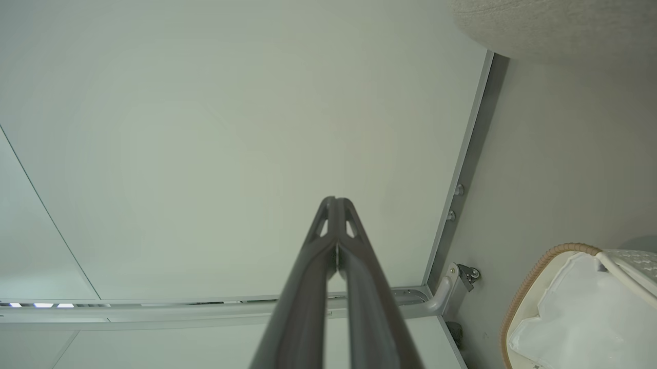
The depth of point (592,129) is 42.2 cm.
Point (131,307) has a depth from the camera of 83.1 cm.
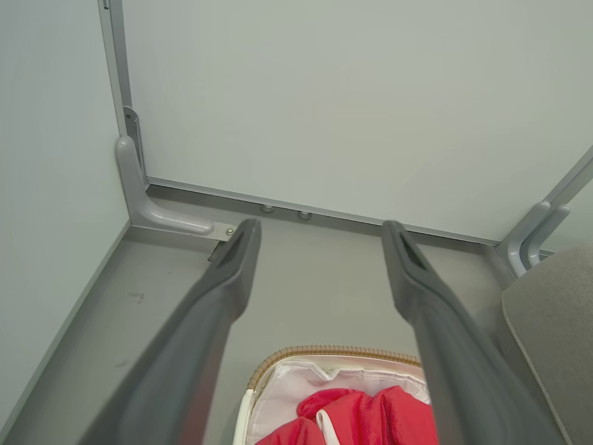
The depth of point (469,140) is 60.6 cm.
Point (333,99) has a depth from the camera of 55.5 cm.
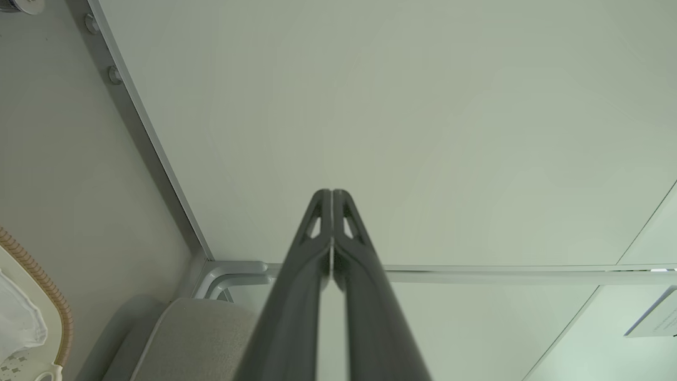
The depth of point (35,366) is 33.3 cm.
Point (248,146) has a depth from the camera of 64.8 cm.
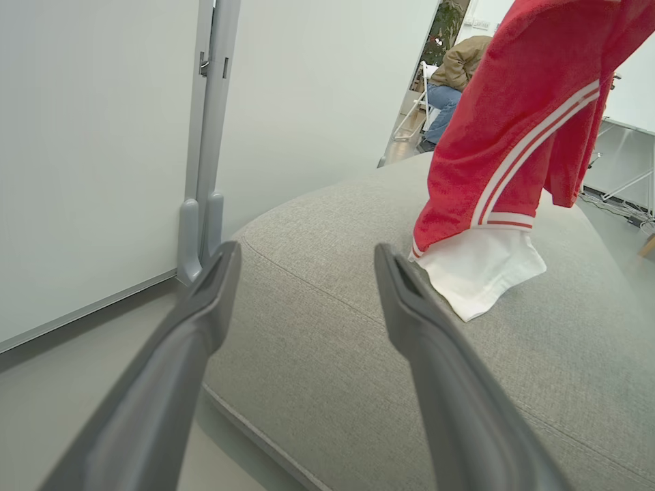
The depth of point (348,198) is 51.3 cm.
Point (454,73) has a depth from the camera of 271.3 cm.
